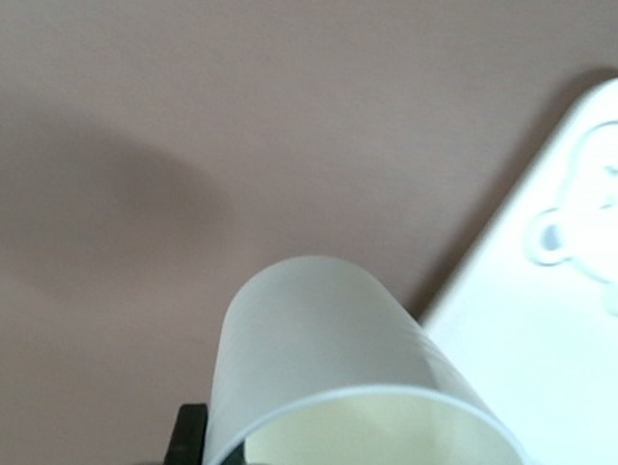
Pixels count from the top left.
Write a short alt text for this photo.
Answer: A whitish cup tilted over a brownish surface, next to a white board with a cartoon outline on it.
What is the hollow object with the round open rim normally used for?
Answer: Holding drinks
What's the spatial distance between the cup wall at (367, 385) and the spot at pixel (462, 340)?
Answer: ~22.3 cm
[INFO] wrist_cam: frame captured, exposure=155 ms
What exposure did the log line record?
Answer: The log line recorded an exposure of 155 ms.
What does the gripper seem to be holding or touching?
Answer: It seems to be touching the side of a pale cup.
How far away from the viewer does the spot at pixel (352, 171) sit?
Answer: ~29.6 cm
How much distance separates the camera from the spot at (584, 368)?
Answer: ~35.2 cm
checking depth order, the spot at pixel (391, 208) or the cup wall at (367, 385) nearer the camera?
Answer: the cup wall at (367, 385)
